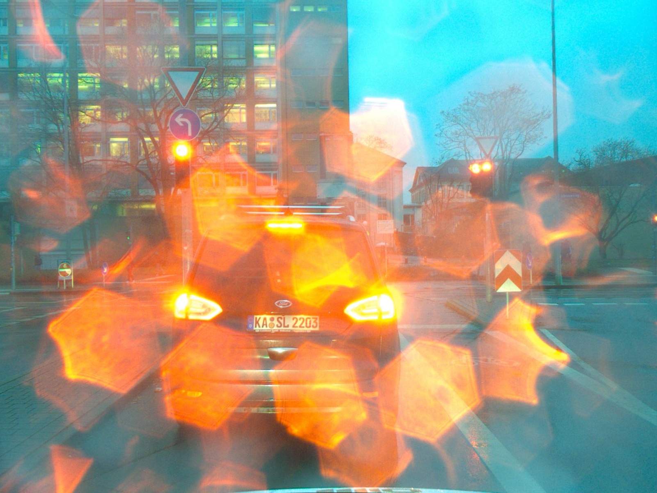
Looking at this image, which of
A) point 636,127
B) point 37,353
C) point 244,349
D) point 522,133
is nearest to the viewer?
point 244,349

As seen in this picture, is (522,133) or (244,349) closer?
(244,349)

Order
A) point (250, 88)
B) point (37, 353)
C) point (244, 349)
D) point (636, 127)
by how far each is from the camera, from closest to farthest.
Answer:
point (244, 349), point (636, 127), point (250, 88), point (37, 353)

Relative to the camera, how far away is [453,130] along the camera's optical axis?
15.6 m

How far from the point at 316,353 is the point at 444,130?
1181 cm

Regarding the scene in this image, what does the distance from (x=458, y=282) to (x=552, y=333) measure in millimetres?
1895

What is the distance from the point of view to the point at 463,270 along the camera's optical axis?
12573 millimetres

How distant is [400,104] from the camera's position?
15.8m

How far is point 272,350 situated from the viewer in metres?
4.66

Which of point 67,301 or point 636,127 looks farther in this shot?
point 67,301

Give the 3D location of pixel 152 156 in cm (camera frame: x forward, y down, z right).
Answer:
(1247, -161, -330)

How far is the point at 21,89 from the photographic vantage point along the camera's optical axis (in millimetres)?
11754

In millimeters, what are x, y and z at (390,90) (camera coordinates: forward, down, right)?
(15590, -3486, 1452)

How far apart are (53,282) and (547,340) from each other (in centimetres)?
2255

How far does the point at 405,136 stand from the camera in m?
15.8

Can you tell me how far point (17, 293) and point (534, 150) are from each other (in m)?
23.1

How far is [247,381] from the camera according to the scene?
4.68 m

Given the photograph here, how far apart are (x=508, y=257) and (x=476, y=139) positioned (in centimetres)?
396

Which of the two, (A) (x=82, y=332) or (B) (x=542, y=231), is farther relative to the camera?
(A) (x=82, y=332)

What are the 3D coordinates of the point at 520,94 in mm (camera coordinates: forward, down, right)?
(15114, -3313, 4382)

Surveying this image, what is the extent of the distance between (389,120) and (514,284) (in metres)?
5.22

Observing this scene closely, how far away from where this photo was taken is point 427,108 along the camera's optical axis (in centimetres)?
1557

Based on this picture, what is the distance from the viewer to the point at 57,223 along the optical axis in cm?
3017
